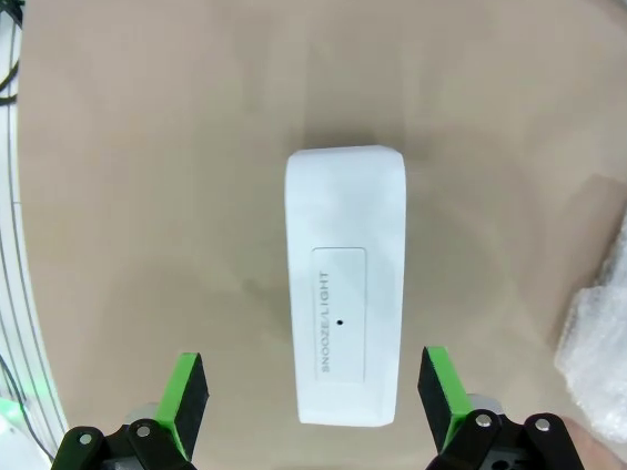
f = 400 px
Input: For this image, determine the depth of the spot at column 522, row 95.
Output: 20.4 centimetres
Input: Next: the spot at column 171, row 263 or the spot at column 321, row 48, which is closer to the camera?
Output: The spot at column 321, row 48
Input: How far back from the lens is the spot at column 404, row 388?
Output: 25.7 centimetres
